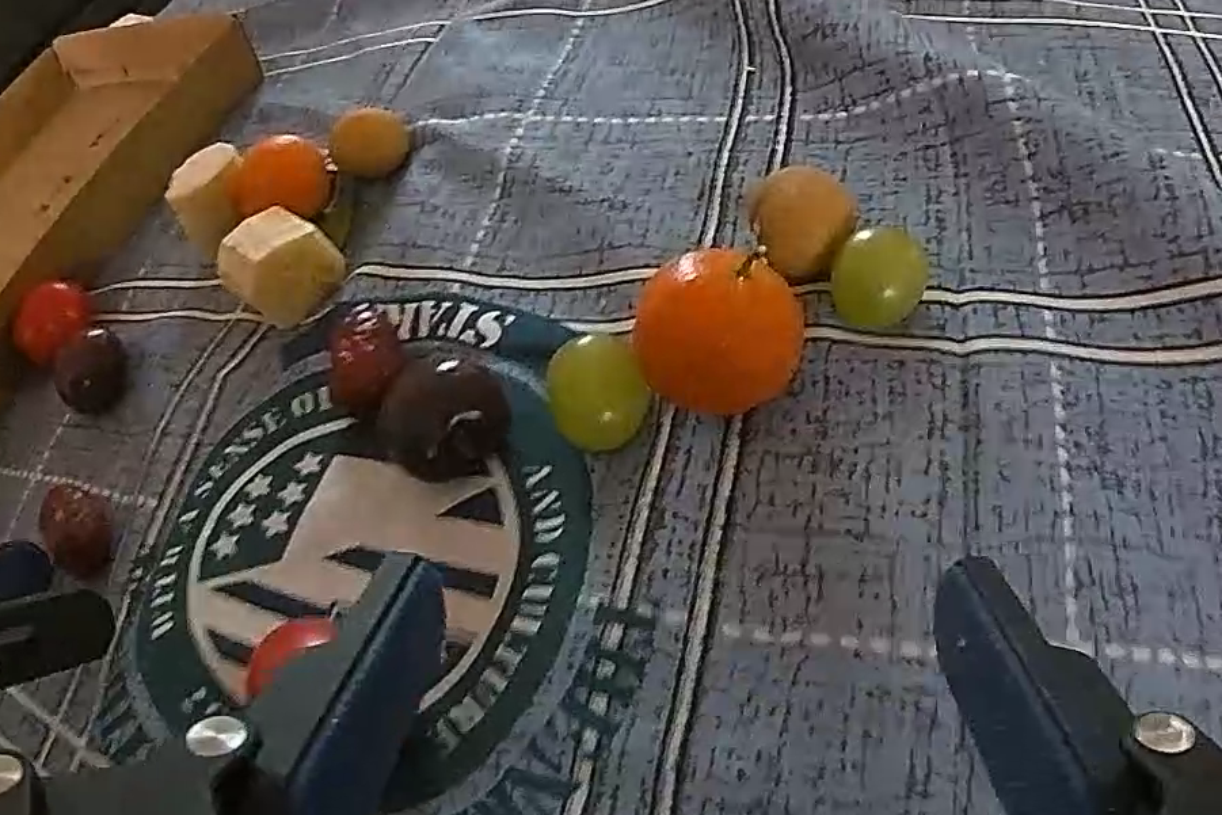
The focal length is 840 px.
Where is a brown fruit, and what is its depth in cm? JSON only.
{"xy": [802, 213], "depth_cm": 19.4}
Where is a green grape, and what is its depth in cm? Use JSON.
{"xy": [598, 396], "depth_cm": 17.8}
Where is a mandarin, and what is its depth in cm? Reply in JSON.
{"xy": [719, 328], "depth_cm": 16.8}
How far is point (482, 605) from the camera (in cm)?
16.7
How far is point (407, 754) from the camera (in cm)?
14.8
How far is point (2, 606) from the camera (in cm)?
13.9
